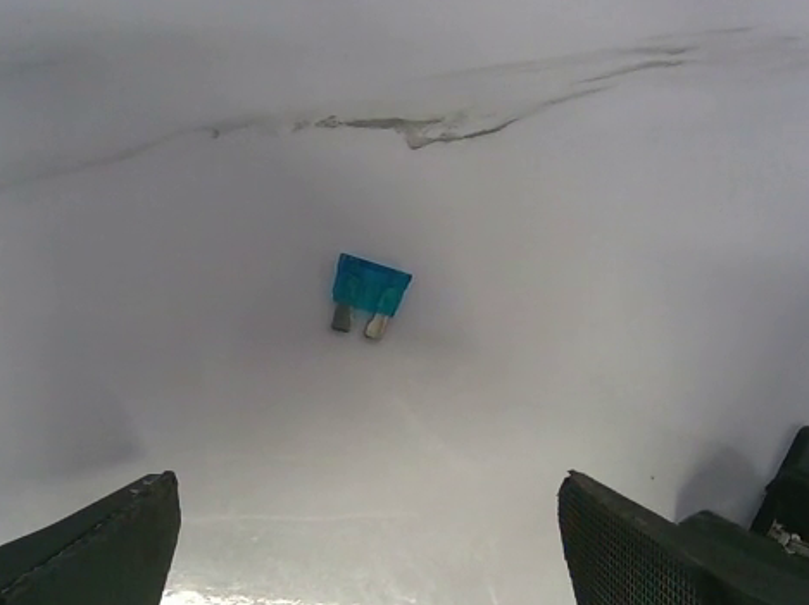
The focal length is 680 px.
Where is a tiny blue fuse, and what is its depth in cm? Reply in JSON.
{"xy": [370, 286], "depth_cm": 17.1}
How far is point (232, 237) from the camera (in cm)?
15.9
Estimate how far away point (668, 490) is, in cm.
22.7
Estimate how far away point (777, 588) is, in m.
0.08
